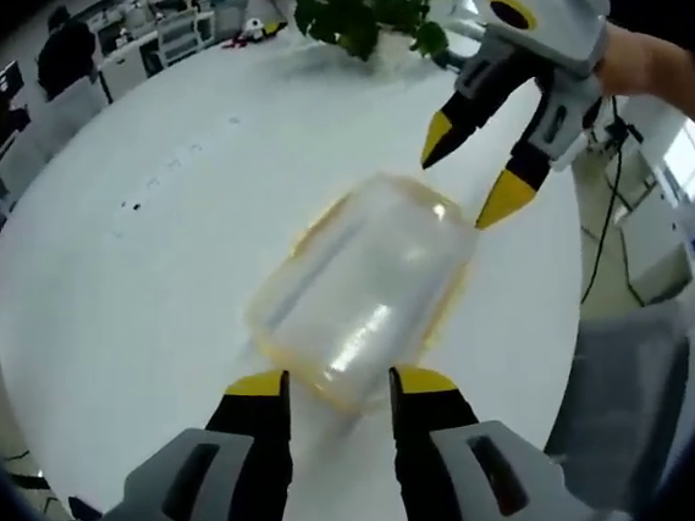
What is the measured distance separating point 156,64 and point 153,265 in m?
2.88

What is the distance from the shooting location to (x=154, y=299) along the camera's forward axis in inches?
8.30

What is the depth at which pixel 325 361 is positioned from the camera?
0.681ft

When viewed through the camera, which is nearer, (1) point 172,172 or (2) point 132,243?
(2) point 132,243

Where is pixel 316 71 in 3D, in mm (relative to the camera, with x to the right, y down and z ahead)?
(-66, -419, 461)

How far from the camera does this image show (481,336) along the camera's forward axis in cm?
22.8

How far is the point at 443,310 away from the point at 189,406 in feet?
0.84

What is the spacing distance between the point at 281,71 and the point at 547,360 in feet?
2.31

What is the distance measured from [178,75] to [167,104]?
221 millimetres

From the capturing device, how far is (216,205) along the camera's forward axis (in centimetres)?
27.0

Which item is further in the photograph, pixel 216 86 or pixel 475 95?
pixel 216 86

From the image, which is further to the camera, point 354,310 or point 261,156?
point 261,156

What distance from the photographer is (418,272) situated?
0.835 feet

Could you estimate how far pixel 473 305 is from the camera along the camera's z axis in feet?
0.80

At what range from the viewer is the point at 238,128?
0.34 meters

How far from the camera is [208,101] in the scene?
1.260 feet

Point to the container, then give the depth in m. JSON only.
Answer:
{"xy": [367, 288], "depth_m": 0.242}

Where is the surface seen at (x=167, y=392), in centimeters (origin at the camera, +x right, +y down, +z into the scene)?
(-16.4, 12.4, 17.3)
